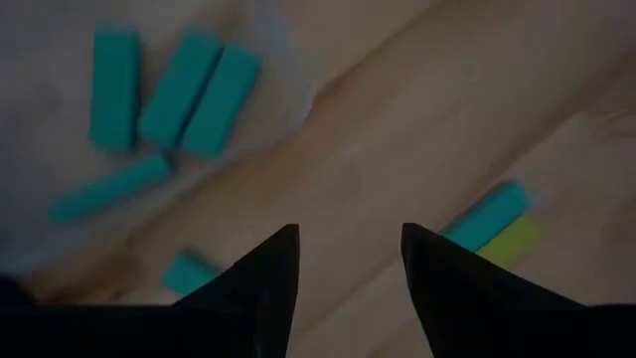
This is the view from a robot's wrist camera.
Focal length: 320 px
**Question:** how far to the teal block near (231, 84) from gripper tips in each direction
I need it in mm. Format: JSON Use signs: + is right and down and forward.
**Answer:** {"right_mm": -69, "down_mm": -44, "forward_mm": 124}

